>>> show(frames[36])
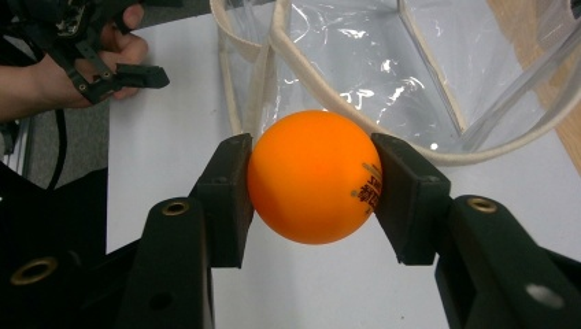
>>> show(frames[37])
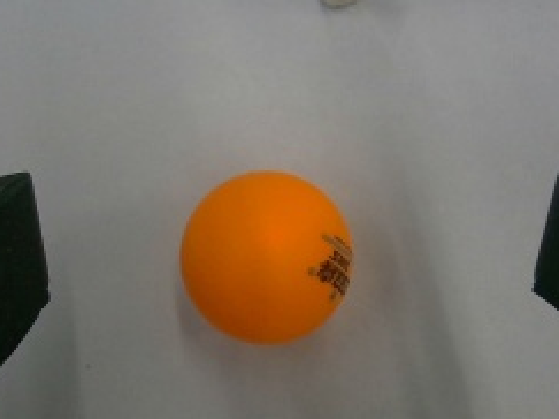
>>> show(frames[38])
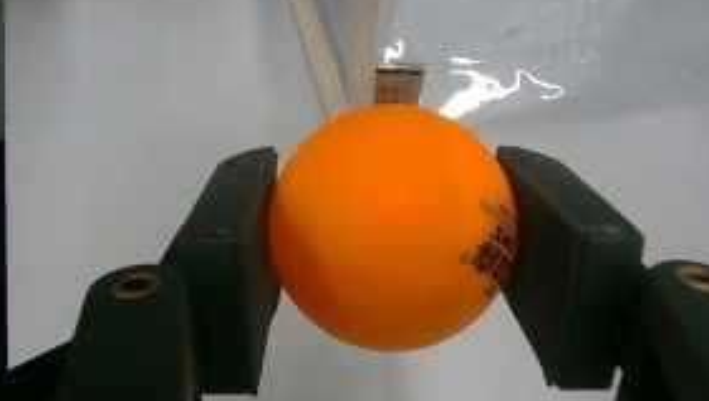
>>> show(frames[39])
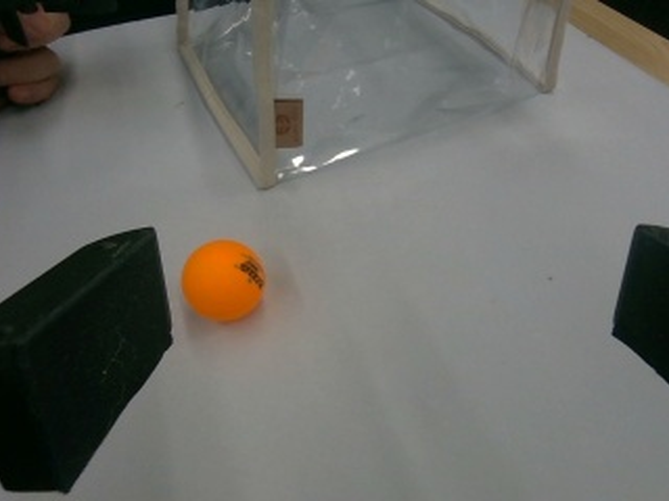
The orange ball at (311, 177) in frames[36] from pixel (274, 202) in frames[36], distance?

14 mm.

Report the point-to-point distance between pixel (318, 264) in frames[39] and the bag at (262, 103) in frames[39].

96 mm.

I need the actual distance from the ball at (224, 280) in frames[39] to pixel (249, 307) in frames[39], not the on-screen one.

20 mm.

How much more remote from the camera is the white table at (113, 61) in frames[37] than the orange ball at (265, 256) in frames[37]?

51 mm.

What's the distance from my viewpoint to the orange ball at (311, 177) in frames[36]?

86 mm.

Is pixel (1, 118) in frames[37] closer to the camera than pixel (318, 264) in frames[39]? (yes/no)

Yes.

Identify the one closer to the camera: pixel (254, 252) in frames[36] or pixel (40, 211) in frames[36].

Pixel (254, 252) in frames[36].

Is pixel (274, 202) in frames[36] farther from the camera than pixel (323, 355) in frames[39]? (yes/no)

No.

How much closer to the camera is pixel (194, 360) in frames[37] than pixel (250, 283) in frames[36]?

160 mm.

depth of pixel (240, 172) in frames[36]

86 mm.

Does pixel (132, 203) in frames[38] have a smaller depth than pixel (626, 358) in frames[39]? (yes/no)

No.

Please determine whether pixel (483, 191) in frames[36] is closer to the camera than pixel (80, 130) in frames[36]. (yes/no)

Yes.

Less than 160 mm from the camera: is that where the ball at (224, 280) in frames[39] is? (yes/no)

No.

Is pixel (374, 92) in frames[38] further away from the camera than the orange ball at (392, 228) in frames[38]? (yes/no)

Yes.

